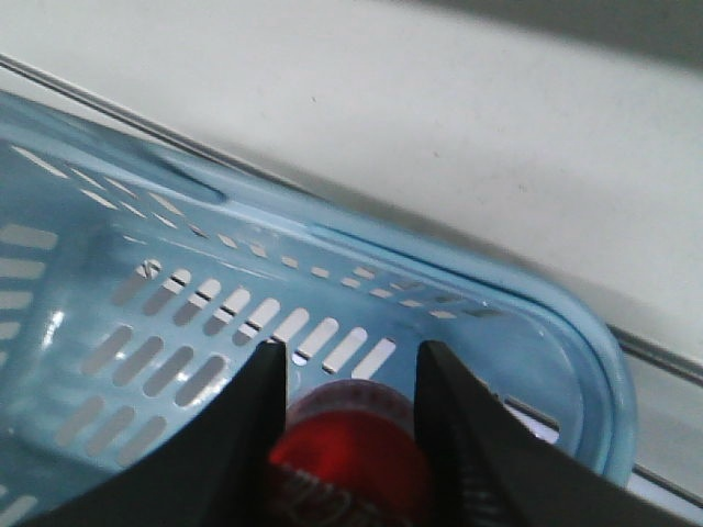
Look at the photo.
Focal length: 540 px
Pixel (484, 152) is 0.000 m above the table.
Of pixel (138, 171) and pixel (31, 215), pixel (138, 171) is higher.
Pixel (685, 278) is 0.000 m above the table.
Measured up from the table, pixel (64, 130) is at 0.132 m.
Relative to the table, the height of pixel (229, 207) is 0.108 m.
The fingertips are 0.128 m off the table.
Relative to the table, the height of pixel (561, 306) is 0.095 m.
